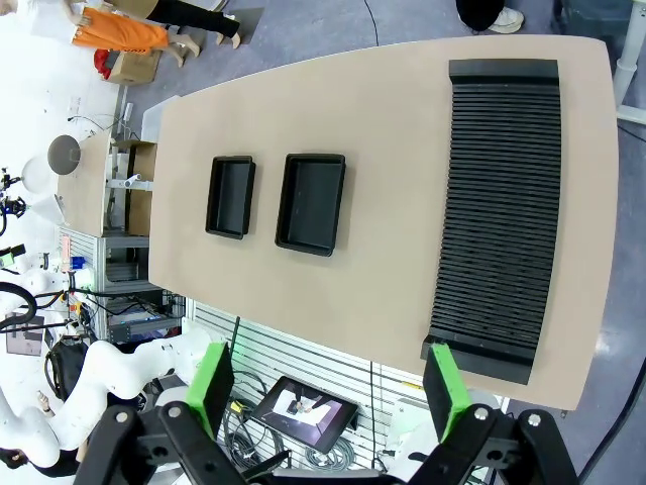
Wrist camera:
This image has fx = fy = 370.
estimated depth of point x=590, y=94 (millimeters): 407
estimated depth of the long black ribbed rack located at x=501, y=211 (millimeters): 492
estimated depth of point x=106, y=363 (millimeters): 824
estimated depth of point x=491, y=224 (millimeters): 502
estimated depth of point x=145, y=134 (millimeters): 2709
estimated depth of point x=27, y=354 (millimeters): 2216
